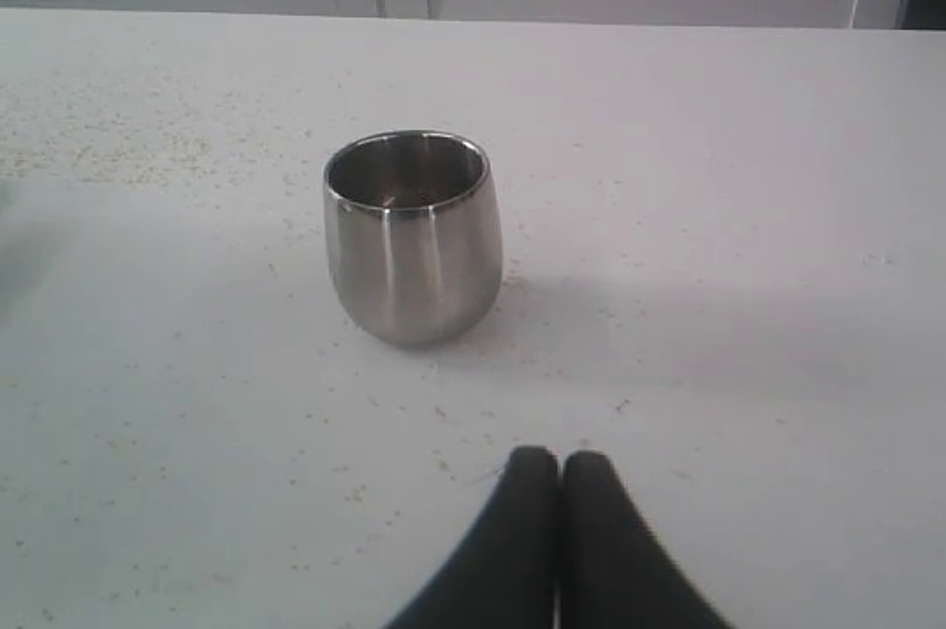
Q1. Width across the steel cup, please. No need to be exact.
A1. 0.07 m

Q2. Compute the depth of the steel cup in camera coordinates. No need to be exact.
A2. 0.35 m

